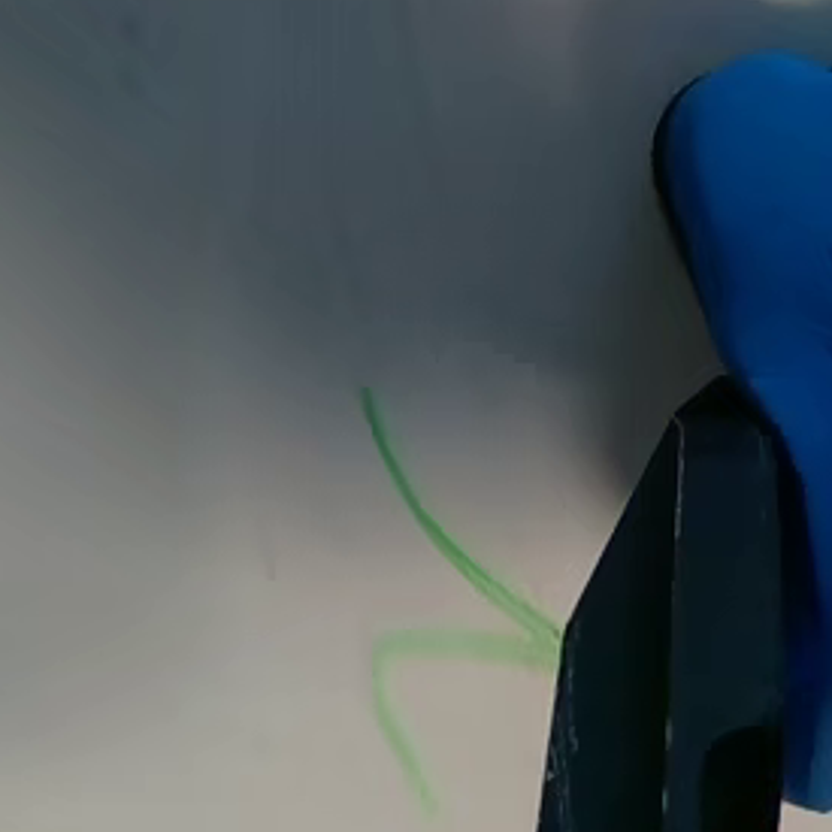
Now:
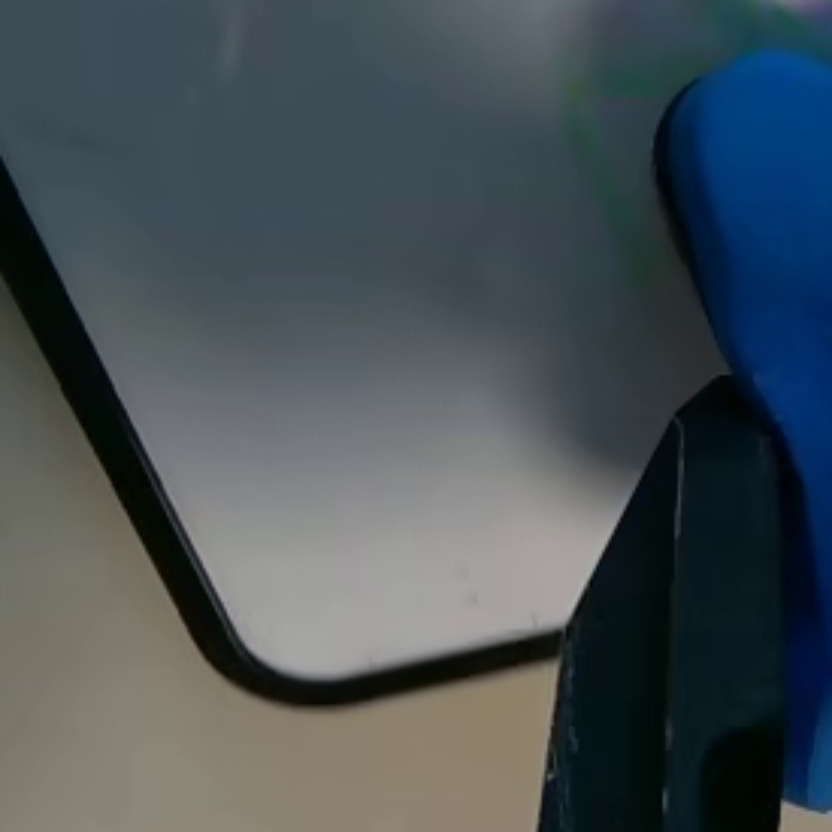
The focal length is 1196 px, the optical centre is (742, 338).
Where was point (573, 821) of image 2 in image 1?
on the gripper
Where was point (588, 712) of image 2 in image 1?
on the gripper
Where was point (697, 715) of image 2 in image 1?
on the gripper
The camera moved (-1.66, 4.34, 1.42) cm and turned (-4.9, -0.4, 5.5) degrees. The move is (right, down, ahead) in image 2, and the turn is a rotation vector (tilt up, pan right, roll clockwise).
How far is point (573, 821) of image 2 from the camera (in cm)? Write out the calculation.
In image 1: it moves with the camera, so can't triangulate
Depth by eye ≈ 7.1 cm
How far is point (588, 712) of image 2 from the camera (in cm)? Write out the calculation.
In image 1: it moves with the camera, so can't triangulate
Depth by eye ≈ 7.8 cm
